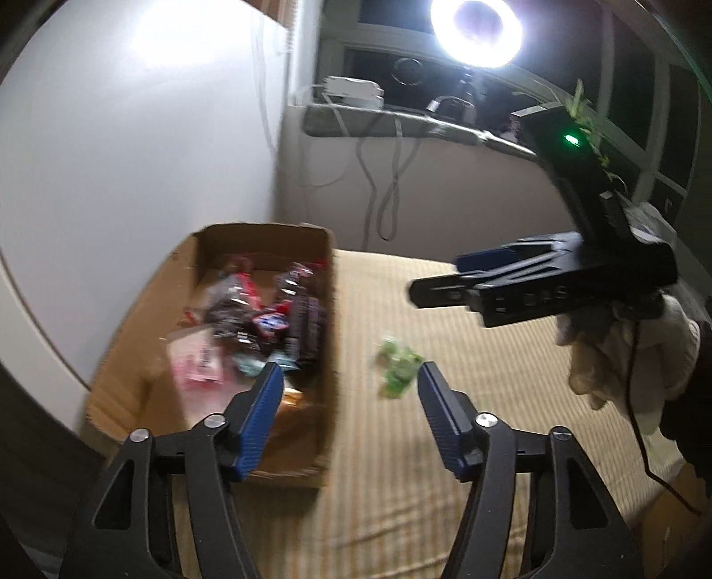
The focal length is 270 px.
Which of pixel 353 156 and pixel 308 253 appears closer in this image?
pixel 308 253

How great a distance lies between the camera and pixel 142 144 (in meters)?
0.16

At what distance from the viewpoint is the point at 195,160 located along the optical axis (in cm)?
25.7

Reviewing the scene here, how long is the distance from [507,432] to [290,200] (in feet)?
2.27

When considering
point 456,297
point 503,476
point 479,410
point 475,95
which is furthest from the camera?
point 475,95

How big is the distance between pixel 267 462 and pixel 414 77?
84.99 inches

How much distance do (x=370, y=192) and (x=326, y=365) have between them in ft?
1.80

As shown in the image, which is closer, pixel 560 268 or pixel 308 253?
pixel 560 268

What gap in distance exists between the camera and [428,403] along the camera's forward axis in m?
0.10

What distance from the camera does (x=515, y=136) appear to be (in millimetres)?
1016

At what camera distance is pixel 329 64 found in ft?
3.07

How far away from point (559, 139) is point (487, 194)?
0.61m

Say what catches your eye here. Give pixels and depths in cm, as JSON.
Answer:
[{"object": "green packet", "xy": [398, 368], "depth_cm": 23.6}, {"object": "cardboard box", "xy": [332, 312], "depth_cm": 21.0}]

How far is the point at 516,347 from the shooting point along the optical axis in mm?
276

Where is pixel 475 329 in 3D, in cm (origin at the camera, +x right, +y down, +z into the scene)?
(14.5, 3.9, 29.3)

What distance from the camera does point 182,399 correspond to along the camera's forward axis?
0.15 m

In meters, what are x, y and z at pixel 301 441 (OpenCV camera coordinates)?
(-0.037, 0.107, 0.178)

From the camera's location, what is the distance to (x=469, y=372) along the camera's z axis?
0.809 feet
